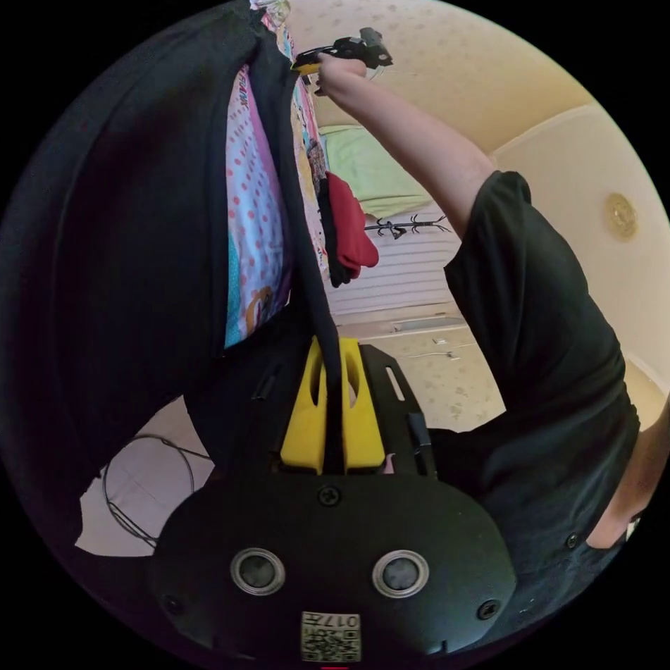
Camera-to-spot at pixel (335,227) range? 0.64m
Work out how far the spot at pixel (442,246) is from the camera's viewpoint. 2.00m
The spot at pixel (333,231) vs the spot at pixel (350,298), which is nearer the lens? the spot at pixel (333,231)
